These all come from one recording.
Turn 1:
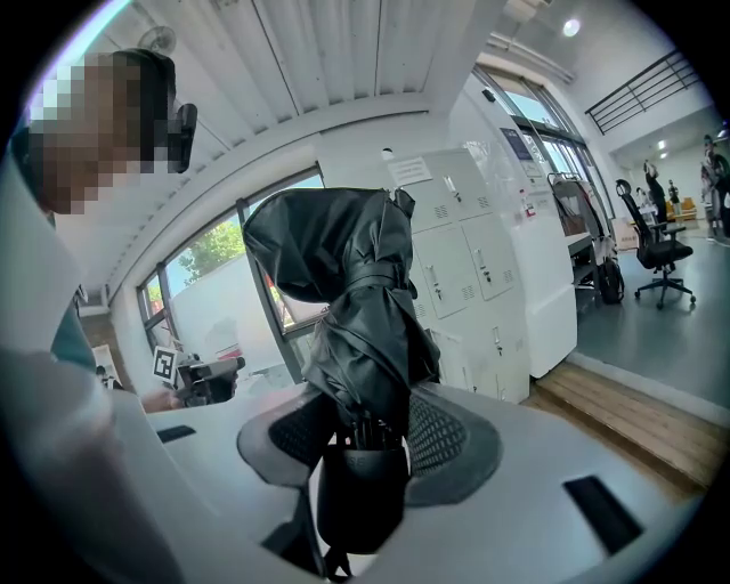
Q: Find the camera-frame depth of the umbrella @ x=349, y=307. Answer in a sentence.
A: In this image, the depth of the umbrella @ x=349, y=307 is roughly 10.2 cm.
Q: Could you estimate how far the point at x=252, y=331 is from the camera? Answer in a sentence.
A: The point at x=252, y=331 is at a depth of 161.4 cm.
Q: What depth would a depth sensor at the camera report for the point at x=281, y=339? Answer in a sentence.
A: The z-distance from the camera to the point at x=281, y=339 is 158.9 cm.
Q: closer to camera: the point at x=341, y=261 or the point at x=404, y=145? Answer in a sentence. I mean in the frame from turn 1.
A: When the point at x=341, y=261 and the point at x=404, y=145 are compared by distance to the camera, the closer is the point at x=341, y=261.
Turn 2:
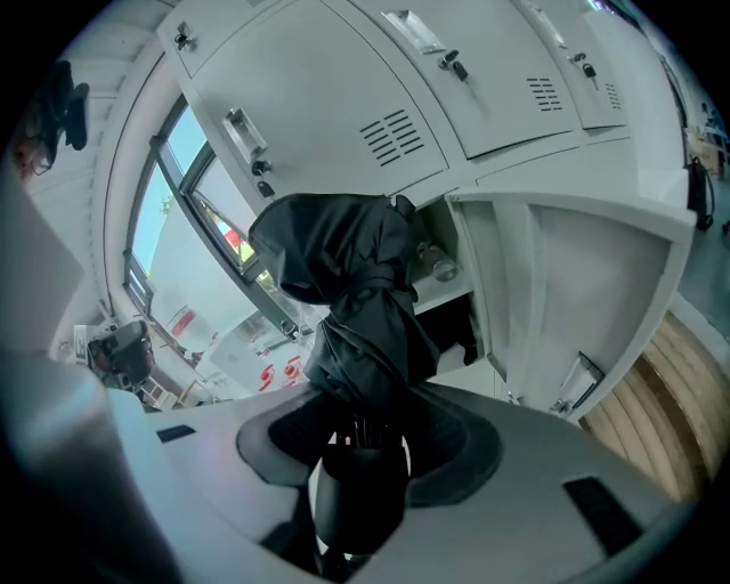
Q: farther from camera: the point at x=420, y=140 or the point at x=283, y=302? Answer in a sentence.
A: Comparing the point at x=420, y=140 with the point at x=283, y=302, the object at greater depth is the point at x=283, y=302.
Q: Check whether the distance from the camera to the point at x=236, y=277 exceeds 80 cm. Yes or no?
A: yes
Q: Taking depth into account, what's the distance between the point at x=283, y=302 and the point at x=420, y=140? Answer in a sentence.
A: The actual distance between the point at x=283, y=302 and the point at x=420, y=140 is close to 149.2 cm.
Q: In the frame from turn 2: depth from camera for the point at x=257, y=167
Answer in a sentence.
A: Measured from the camera, the point at x=257, y=167 is 21.8 cm away.
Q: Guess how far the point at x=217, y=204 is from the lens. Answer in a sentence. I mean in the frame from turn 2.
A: The point at x=217, y=204 lies at roughly 99.9 cm from the camera.
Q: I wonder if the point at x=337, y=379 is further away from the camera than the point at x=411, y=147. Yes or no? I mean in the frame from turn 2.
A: no
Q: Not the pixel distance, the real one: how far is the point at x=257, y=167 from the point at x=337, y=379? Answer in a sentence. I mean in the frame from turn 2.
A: distance from the point at x=257, y=167 to the point at x=337, y=379 is roughly 33.4 cm
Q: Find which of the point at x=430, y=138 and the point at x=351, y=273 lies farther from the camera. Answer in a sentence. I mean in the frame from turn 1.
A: Ranking the point at x=430, y=138 and the point at x=351, y=273 by depth, the farther comes out as the point at x=430, y=138.
